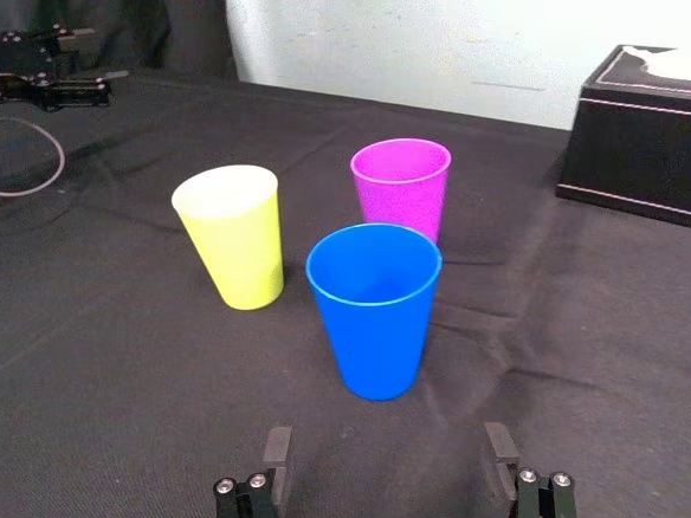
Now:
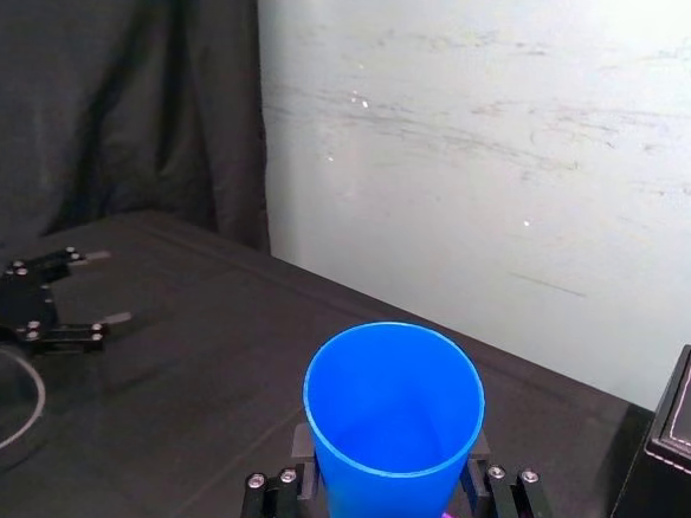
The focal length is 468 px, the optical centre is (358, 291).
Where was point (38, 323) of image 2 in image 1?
[45, 74]
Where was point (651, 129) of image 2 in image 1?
out of view
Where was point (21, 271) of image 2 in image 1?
[16, 38]
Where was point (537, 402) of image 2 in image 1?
[499, 139]
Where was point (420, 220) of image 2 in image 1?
[385, 46]
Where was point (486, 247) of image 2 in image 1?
[450, 60]
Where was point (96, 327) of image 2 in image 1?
[99, 80]
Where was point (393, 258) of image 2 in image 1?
[362, 94]
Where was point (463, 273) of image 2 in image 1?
[430, 94]
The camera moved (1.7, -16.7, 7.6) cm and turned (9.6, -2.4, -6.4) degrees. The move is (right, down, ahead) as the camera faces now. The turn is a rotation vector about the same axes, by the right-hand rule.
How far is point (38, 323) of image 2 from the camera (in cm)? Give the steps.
In image 1: (45, 74)
Lens distortion: small
With the camera's turn undone = (45, 74) rotated by (-9.6, 2.4, 6.4) degrees = (111, 138)
Parallax in y = 138 - 323 = -185 px
Pixels from centre = 138 - 291 = -153 px
Depth = (focal length * move down - pixels from centre * move ahead) / parallax = (468 * (-16.7) - (-153) * 7.6) / (-185) = (-7815.6 - (-1162.8)) / (-185) = -6652.8 / (-185) = 36.0 cm
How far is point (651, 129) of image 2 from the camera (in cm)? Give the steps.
In image 1: out of view, so can't triangulate
Depth by eye ~ 56.0 cm
